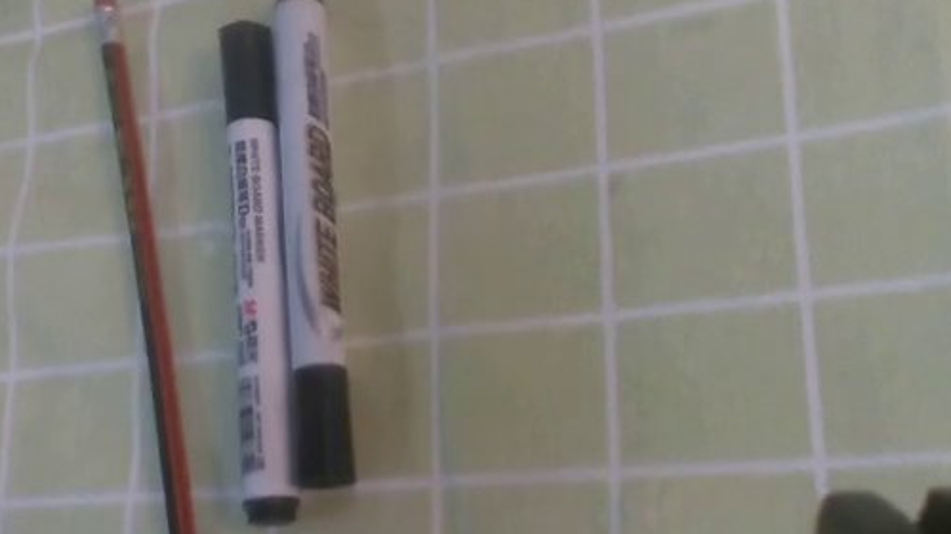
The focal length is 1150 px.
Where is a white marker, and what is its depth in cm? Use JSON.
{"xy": [269, 494], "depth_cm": 30.1}
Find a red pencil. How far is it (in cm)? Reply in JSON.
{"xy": [172, 451], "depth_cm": 33.0}
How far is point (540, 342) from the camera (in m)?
0.298
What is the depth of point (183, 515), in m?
0.324
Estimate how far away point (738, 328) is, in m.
0.280
